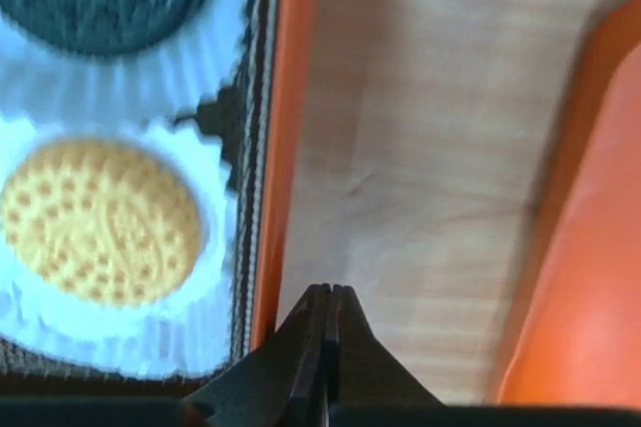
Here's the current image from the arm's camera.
Operator: Teleop here, how wide is the golden cookie at (x=100, y=220) so I can set the jaws?
A) 4.5 centimeters
B) 1.3 centimeters
C) 2.4 centimeters
D) 8.3 centimeters
Robot: A)
Operator: How far back from the lens is the golden cookie at (x=100, y=220)?
A) 20.2 centimeters
B) 14.1 centimeters
Robot: B)
